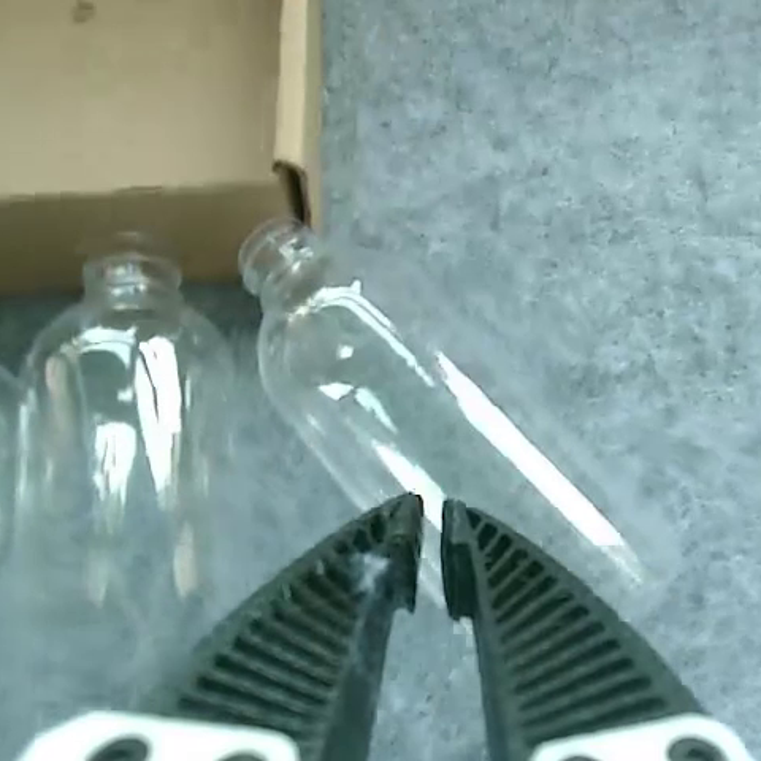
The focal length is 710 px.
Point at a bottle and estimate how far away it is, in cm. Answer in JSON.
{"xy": [122, 435], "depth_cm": 16.4}
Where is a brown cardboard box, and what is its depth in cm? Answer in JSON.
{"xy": [114, 114], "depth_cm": 19.6}
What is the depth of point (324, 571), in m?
0.102
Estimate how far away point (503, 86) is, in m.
0.208
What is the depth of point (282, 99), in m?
0.149
